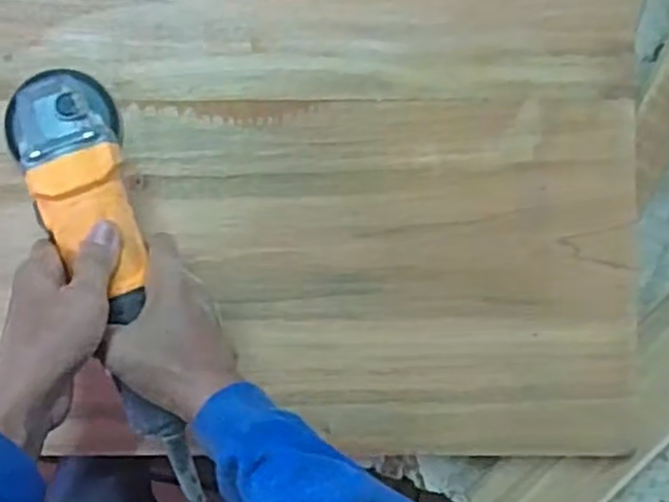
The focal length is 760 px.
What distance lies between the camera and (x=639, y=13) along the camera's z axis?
0.718 metres

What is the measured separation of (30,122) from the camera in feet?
1.679

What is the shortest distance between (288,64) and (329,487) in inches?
13.55

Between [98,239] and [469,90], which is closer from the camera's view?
[98,239]

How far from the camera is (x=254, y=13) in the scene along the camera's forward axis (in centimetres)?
61.4

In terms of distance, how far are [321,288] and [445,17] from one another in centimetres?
23.3

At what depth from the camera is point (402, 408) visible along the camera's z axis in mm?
629

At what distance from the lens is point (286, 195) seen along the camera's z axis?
616 mm

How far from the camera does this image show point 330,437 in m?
0.615

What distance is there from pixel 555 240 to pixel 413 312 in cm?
13.0

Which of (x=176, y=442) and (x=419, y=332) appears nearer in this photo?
(x=176, y=442)

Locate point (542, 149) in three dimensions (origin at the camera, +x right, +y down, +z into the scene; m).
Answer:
(0.159, -0.079, 0.657)

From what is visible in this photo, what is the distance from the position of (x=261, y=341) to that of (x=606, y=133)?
1.056 ft

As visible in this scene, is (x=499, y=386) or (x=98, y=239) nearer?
(x=98, y=239)

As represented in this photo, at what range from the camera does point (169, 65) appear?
0.602 m

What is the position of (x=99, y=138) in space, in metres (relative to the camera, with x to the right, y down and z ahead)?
(-0.159, -0.076, 0.493)

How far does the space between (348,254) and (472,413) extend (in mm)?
162

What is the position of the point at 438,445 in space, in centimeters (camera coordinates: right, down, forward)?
(7.9, 15.8, 63.1)

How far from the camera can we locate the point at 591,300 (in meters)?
0.664

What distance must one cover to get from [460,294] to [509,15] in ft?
0.731

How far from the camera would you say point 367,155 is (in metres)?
0.625
